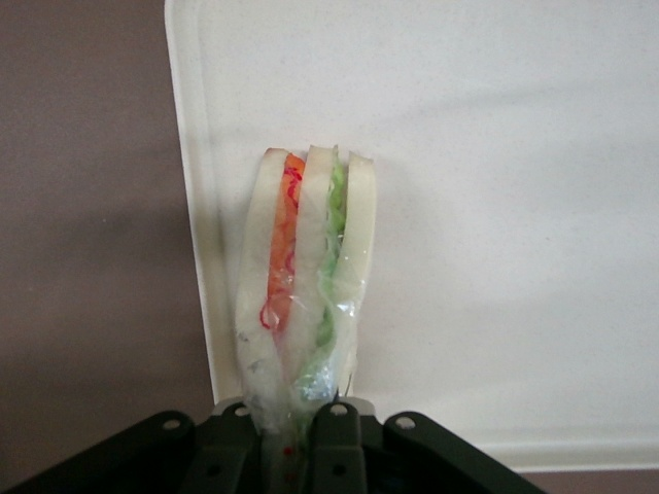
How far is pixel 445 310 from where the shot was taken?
0.21 metres

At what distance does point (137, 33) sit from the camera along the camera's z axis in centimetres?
18.4

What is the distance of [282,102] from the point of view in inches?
7.41

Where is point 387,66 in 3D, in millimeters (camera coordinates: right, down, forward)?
(26, -86, 184)

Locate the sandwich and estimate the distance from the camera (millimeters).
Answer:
[305, 282], 137 millimeters

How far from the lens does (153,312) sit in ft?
0.71

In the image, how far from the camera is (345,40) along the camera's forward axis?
0.595 feet

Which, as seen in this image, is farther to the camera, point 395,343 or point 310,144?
point 395,343

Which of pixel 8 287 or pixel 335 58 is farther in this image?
pixel 8 287

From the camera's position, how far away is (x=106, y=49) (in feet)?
0.61

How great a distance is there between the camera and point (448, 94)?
0.611ft

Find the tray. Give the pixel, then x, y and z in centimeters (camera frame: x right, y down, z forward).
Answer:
[515, 206], at (9.1, -2.3, 19.8)

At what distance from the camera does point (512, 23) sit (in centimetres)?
17.9

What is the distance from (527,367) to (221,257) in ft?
0.58

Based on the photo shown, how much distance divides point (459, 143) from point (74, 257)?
0.21 meters

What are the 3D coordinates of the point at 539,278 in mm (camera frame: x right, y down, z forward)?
(107, 13, 206)

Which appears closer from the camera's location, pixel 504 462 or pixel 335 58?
pixel 335 58

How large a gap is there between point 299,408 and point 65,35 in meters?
0.20

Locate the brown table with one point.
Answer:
(82, 257)

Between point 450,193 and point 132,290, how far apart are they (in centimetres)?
17.4
